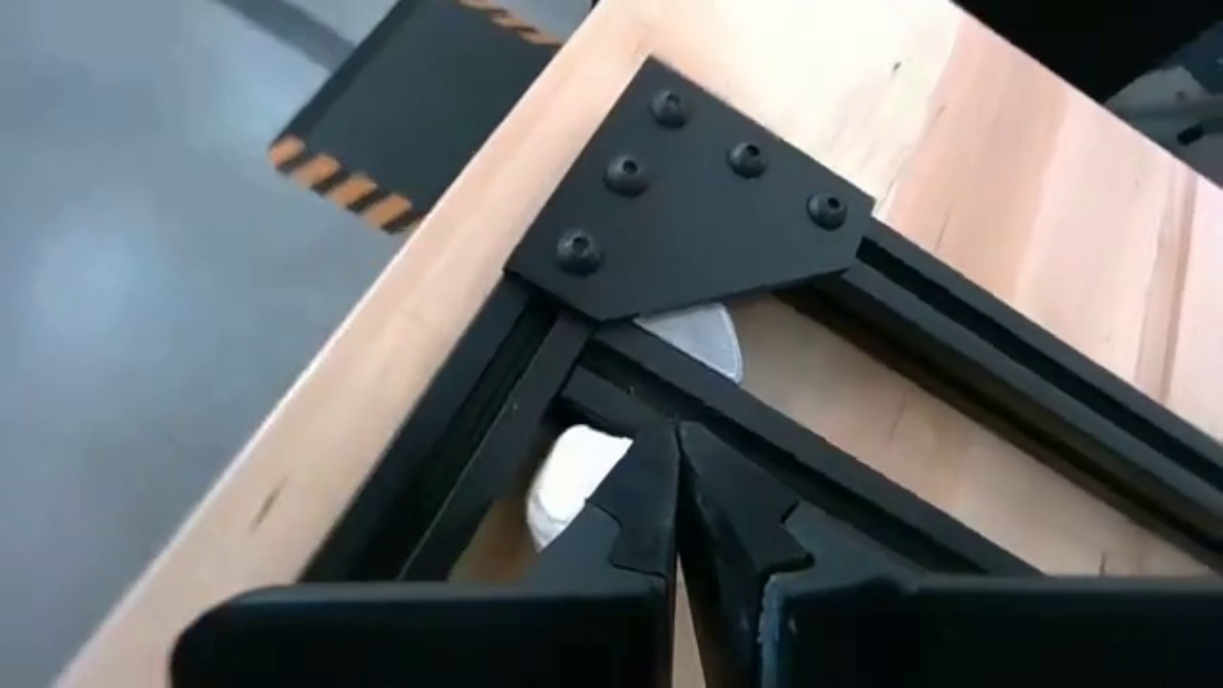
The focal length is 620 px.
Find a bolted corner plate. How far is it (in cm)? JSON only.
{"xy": [694, 216], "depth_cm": 11.8}
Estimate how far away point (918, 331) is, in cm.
13.3
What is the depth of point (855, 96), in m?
0.157
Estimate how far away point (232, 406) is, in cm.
87.7
